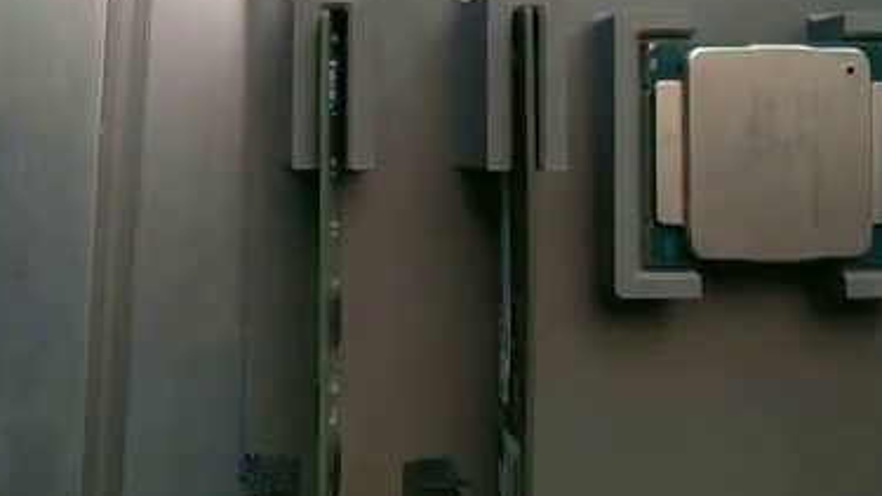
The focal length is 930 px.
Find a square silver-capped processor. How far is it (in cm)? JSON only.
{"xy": [777, 114], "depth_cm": 18.2}
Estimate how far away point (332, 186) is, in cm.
17.5
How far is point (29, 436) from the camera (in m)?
0.197
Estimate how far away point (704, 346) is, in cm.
19.5
